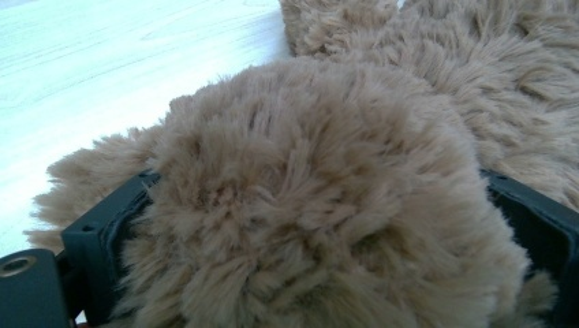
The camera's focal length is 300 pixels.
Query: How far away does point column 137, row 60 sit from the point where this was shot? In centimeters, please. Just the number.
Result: 17.9
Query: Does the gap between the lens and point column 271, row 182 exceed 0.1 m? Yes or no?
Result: No.
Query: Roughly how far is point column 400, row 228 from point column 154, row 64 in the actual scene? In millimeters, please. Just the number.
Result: 177
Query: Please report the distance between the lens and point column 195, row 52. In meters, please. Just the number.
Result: 0.188
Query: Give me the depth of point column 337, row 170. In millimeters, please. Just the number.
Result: 62
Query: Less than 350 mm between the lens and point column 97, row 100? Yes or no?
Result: Yes.
